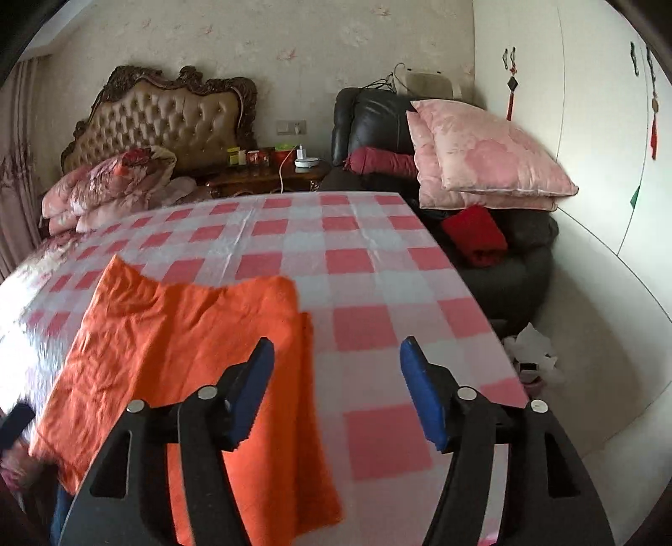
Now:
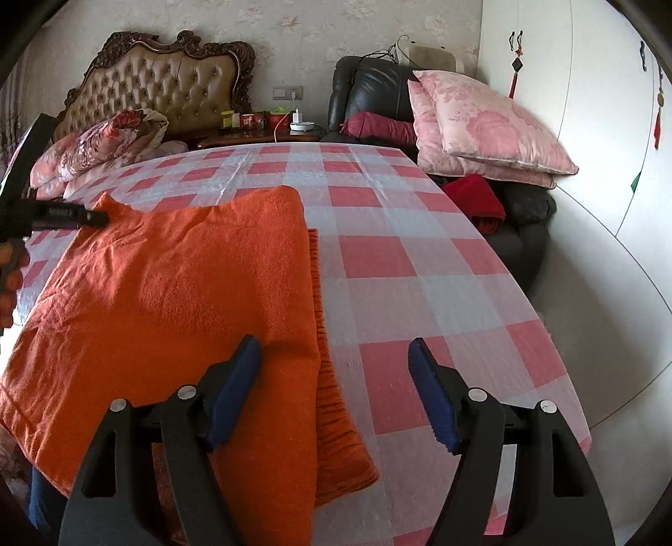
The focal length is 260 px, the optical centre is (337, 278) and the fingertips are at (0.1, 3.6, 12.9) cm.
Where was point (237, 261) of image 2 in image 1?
[242, 349]
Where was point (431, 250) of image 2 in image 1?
[417, 316]
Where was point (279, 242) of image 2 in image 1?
[276, 332]
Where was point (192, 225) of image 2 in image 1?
[204, 308]
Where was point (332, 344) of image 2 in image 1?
[319, 415]
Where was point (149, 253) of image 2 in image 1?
[169, 333]
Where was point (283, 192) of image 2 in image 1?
[281, 282]
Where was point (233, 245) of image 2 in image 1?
[239, 333]
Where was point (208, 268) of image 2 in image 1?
[219, 355]
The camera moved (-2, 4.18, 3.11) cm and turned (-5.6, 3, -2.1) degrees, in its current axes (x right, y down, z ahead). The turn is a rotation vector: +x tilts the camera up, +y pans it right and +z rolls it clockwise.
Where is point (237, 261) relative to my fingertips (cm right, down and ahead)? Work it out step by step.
In image 1: (242, 349)
Lens distortion: too large to triangulate
Estimated depth ≈ 14.3 cm
Right of the camera ≈ -5.8 cm
Down from the camera ≈ -1.0 cm
From the fingertips = (right, down, depth) - fingertips = (-5.8, -1.0, 14.3) - (0.1, 3.6, 12.9) = (-5.9, -4.6, 1.4) cm
Would the fingertips close on that exact spot? no
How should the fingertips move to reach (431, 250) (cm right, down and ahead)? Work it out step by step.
In image 1: (417, 316)
Lens distortion: too large to triangulate
Estimated depth ≈ 22.4 cm
Right of the camera ≈ 8.5 cm
Down from the camera ≈ -2.5 cm
From the fingertips = (right, down, depth) - fingertips = (8.5, -2.5, 22.4) - (0.1, 3.6, 12.9) = (8.4, -6.1, 9.5) cm
Would the fingertips close on that exact spot? no
